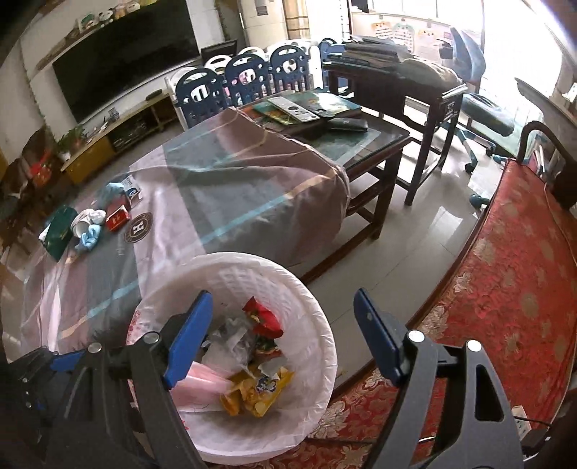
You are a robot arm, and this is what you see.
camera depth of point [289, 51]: 137.6 cm
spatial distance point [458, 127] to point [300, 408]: 179.1 cm
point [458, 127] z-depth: 108.8 cm
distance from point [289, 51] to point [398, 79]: 130.9 cm
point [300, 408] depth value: 19.4 cm
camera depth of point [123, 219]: 39.0 cm
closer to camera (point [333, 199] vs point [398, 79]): point [333, 199]
